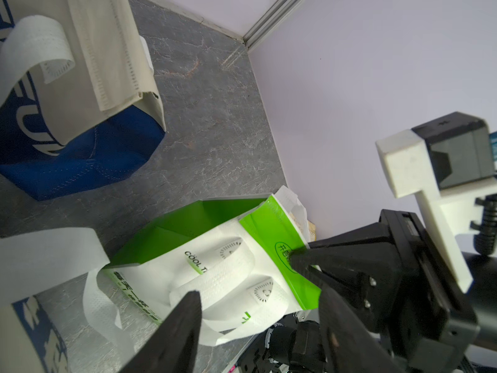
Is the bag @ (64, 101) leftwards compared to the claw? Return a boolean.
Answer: True
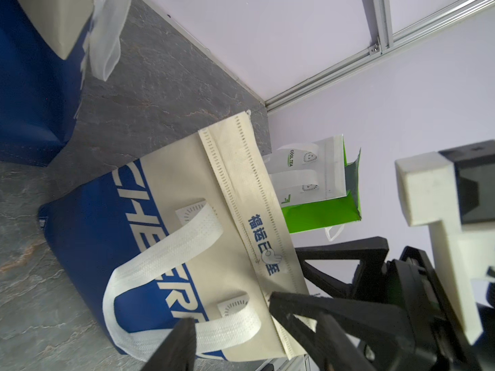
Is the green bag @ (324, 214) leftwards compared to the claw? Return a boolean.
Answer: False
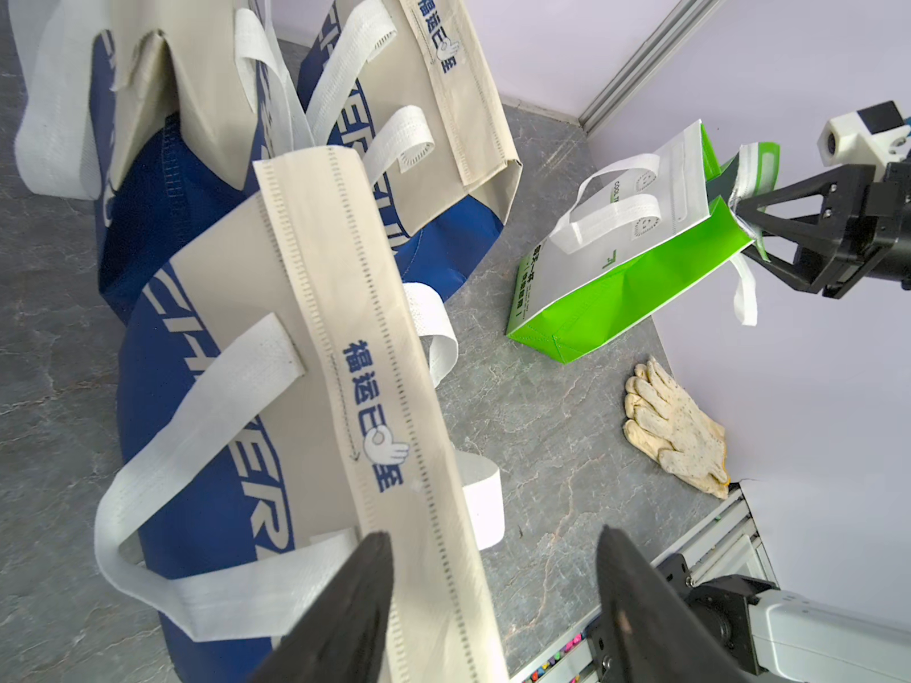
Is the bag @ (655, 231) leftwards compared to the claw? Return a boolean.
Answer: False
